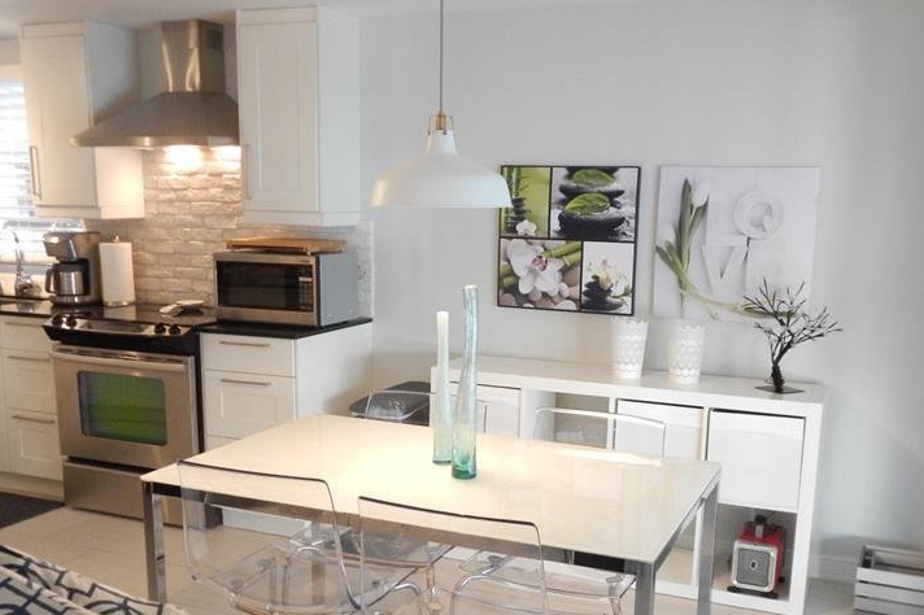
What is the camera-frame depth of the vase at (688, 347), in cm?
363.2
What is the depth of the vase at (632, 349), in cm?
374.5
